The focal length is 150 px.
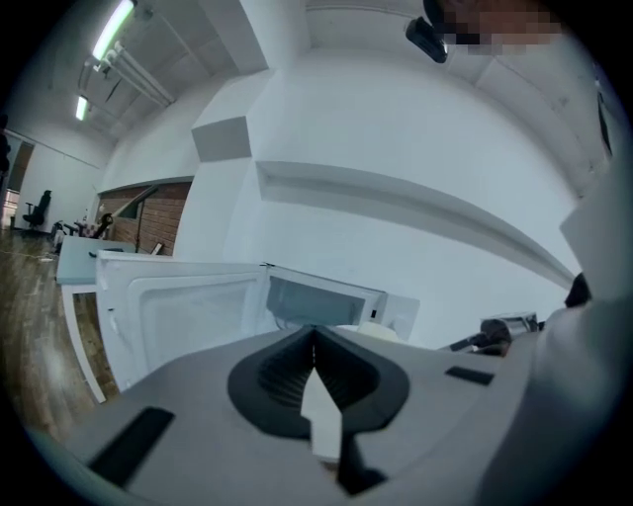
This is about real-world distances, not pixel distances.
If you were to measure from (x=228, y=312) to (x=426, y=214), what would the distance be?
95.2 centimetres

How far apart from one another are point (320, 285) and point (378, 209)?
0.550 metres

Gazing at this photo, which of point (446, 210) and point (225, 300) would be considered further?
point (446, 210)

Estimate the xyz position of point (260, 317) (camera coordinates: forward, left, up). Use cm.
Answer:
(42.8, 17.4, -20.2)

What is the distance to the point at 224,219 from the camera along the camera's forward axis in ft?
2.058

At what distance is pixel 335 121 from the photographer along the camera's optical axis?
619 mm

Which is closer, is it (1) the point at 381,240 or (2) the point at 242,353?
(2) the point at 242,353

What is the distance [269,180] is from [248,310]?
0.737 m

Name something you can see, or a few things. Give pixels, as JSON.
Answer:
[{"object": "open door", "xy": [179, 316]}]

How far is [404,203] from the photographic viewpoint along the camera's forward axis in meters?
0.708

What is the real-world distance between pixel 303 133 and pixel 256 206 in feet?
1.487

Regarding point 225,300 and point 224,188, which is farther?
point 224,188

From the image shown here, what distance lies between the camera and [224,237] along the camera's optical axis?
2.034 feet

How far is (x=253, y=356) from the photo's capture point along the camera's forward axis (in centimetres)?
6.0

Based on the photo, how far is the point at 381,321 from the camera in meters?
0.349

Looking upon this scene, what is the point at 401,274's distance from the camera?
68.8cm

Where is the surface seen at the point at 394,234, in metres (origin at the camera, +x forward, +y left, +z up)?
(0.705, -0.395, 0.094)

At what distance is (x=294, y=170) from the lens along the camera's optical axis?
2.308 ft
